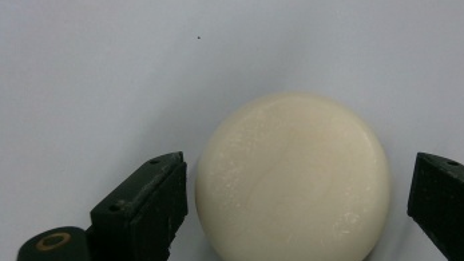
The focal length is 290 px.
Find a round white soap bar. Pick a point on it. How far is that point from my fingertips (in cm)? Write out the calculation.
Where the fingertips would meet: pixel (299, 166), depth ≈ 11.2 cm
Round white soap bar: pixel (293, 177), depth ≈ 9.0 cm
Forward = object depth - fingertip depth = 9.0 - 11.2 = -2.2 cm
Right of the fingertips ≈ -0.4 cm
Down from the fingertips ≈ 0.2 cm
Total distance = sqrt(forward^2 + right^2 + down^2) = sqrt((-2.2)^2 + (-0.4)^2 + 0.2^2) = 2.2 cm
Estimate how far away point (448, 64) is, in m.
0.132
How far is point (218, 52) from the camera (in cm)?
14.0
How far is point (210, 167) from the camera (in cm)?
9.3
